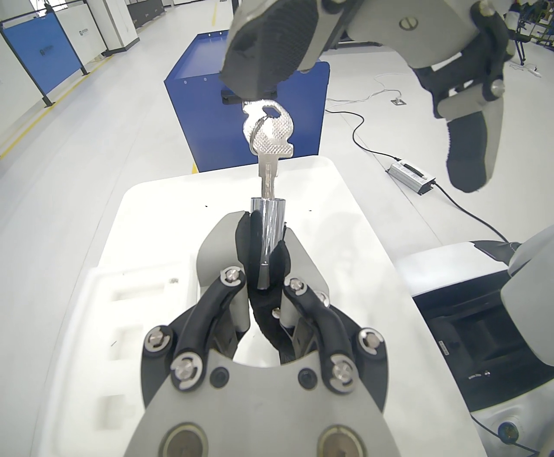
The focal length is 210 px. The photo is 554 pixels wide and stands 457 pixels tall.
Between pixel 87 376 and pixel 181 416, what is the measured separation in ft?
1.220

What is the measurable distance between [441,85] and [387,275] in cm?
34.1

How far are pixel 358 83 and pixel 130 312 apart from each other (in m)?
3.080

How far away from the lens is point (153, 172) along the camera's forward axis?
1.607 m

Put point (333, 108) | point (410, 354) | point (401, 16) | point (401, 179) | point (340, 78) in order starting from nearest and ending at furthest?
1. point (401, 16)
2. point (410, 354)
3. point (401, 179)
4. point (333, 108)
5. point (340, 78)

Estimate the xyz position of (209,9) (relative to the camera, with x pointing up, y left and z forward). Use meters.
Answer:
(6.574, 1.633, 5.609)

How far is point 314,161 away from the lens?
590 millimetres

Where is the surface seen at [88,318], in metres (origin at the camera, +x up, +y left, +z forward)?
(-0.146, 0.299, 0.332)

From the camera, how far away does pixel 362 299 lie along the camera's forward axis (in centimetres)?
35.2

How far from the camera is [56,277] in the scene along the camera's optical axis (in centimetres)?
111.5

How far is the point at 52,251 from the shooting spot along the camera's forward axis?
4.026 feet

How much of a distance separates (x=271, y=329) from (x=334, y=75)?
3.323m

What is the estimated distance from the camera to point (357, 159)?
5.053 ft

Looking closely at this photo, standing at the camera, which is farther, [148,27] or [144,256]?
[148,27]

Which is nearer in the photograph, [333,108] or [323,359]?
[323,359]

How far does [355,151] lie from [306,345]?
1811 mm

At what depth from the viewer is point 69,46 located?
10.534 ft

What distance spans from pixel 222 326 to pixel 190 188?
1.778ft

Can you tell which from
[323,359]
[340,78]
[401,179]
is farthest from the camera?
[340,78]

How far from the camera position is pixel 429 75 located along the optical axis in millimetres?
104

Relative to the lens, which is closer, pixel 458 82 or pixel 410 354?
pixel 458 82

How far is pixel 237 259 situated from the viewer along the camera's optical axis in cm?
9.2

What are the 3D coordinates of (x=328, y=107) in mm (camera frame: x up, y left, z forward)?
(1268, -647, 2064)
